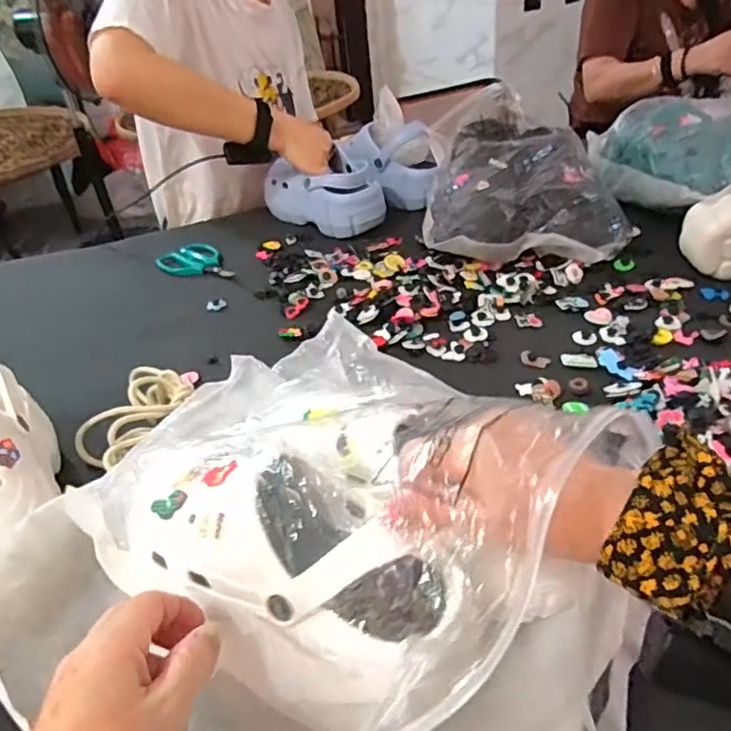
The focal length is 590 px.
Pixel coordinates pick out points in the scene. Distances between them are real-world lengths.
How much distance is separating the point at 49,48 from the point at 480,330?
243.2 cm

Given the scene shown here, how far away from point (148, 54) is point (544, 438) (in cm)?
74.8

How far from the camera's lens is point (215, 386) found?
1.737ft

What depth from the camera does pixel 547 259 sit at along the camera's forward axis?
0.81m

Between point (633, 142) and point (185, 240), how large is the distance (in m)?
0.71

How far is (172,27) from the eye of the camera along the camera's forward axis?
87.2 cm

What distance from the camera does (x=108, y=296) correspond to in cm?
80.4

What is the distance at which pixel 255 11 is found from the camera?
104.0 centimetres

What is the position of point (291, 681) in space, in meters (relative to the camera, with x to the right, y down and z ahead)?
(-0.039, 0.165, 0.310)

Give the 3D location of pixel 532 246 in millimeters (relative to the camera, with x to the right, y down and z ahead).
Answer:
(218, -156, 774)

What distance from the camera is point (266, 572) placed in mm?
327

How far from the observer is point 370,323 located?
2.321ft

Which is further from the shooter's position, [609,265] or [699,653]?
[609,265]

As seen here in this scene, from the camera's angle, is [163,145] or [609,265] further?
[163,145]

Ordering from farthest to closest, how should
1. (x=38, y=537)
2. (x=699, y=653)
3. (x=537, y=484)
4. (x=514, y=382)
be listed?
1. (x=514, y=382)
2. (x=38, y=537)
3. (x=699, y=653)
4. (x=537, y=484)

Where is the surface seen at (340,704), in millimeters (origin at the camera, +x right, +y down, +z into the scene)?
(-12, 164, 286)

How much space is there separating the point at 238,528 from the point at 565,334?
45.6 centimetres

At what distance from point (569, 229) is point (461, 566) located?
606mm

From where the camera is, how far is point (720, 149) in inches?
29.23

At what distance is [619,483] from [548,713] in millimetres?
129

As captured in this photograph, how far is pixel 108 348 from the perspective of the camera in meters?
0.71

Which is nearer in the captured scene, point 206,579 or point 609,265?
point 206,579

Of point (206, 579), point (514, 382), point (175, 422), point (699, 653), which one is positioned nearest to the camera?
point (699, 653)
